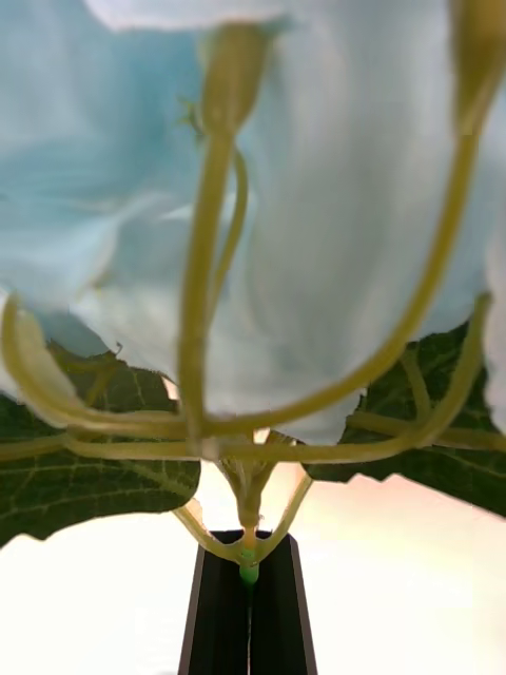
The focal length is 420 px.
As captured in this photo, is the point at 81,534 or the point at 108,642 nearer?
the point at 81,534

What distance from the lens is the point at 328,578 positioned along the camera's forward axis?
23.6cm

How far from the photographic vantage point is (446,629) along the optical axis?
25.1 centimetres

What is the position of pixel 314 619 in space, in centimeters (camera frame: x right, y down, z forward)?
(4.0, 17.5, 25.4)

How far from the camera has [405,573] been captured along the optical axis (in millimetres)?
231

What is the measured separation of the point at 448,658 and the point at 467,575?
3.29 inches

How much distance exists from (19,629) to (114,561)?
0.107 m

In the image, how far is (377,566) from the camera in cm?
22.9

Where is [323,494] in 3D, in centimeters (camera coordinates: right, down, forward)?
(3.6, 7.9, 20.7)

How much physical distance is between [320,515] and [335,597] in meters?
0.070

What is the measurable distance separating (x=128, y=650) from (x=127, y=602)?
5.5cm

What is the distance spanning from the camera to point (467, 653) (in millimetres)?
261

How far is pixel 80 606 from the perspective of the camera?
0.261 m

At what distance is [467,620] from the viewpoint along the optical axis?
24.6 cm

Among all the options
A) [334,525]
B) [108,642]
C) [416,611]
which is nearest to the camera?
[334,525]

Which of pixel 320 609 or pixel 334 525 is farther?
pixel 320 609

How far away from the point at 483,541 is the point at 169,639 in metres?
0.207

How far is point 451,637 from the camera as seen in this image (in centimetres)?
25.5

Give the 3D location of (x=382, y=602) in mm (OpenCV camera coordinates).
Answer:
(78, 158, 243)

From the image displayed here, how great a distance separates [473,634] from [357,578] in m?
0.091

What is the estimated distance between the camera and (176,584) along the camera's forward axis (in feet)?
0.805

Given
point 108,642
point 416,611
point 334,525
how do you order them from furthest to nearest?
1. point 108,642
2. point 416,611
3. point 334,525
